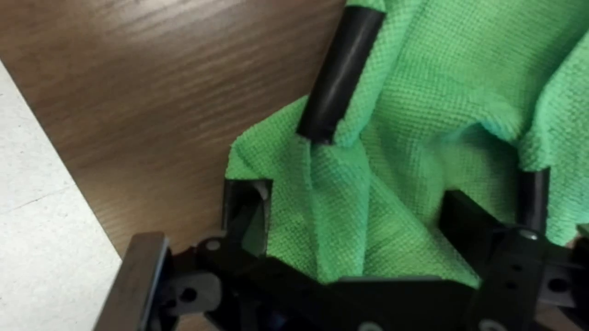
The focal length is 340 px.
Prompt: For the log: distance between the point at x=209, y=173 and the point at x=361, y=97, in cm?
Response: 7.9 cm

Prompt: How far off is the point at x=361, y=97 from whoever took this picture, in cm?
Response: 14.1 cm

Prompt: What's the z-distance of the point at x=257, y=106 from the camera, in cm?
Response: 15.4 cm

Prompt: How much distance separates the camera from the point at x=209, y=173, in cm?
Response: 16.1 cm

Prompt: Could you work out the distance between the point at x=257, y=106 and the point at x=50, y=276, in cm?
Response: 107.7 cm

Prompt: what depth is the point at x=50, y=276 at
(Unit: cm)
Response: 93.6 cm

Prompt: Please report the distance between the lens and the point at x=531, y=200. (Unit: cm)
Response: 14.4 cm

